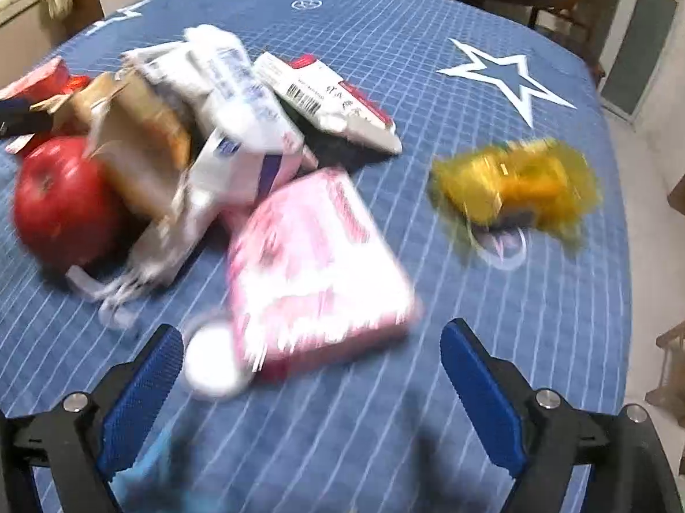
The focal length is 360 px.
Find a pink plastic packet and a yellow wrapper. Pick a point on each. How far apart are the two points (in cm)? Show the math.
Pink plastic packet: at (320, 290), depth ≈ 13.6 cm
Yellow wrapper: at (545, 183), depth ≈ 15.6 cm
Difference across the image ≈ 12.8 cm
Depth difference = 15.6 - 13.6 = 2.0 cm
Total distance = √(difference across the image² + depth difference²) = √(12.8² + 2.0²) = 13.0 cm
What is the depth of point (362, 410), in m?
0.127
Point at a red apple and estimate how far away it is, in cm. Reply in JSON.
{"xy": [67, 209], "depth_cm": 13.3}
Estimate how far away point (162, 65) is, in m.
0.146
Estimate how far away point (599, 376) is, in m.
0.123
